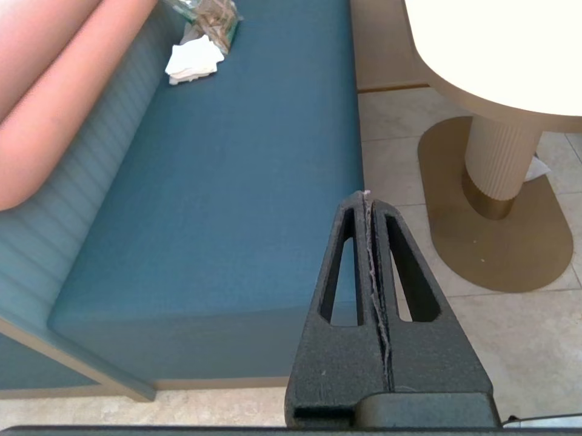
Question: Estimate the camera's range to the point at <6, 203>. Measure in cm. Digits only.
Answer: 56.1

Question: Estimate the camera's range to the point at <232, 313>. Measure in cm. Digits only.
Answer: 57.7

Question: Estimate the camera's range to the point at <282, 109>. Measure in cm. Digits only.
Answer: 86.4

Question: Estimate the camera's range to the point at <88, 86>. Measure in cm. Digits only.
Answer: 71.3

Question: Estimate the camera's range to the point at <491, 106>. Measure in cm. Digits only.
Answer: 35.1

